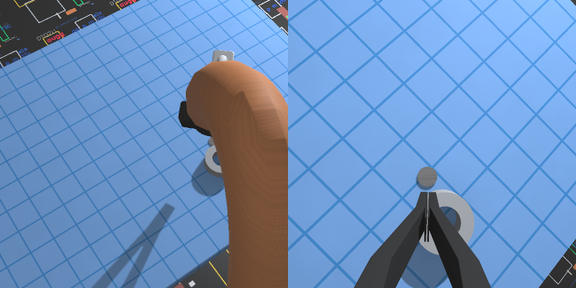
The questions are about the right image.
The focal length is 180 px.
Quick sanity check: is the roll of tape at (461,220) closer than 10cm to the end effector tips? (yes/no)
Yes.
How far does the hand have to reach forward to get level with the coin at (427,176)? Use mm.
58
